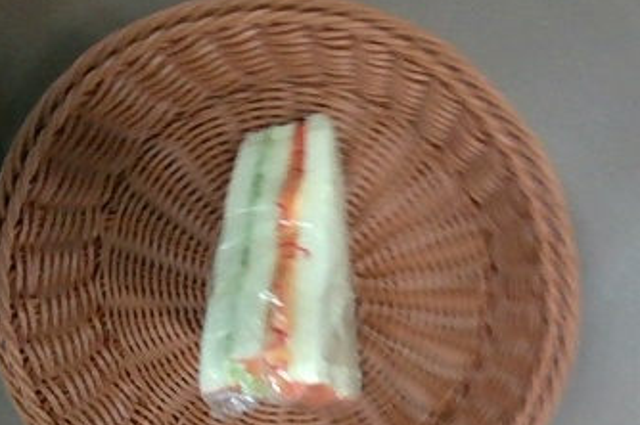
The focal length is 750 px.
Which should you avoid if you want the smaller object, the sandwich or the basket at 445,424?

the basket

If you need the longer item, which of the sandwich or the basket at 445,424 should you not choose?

the sandwich

